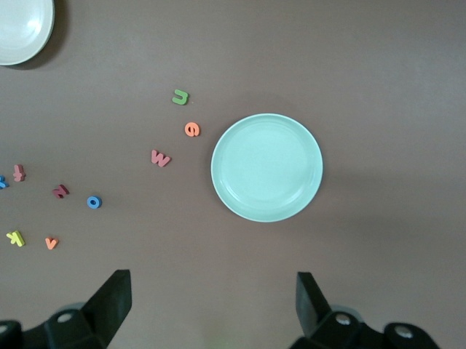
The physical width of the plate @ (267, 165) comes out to 199 millimetres.
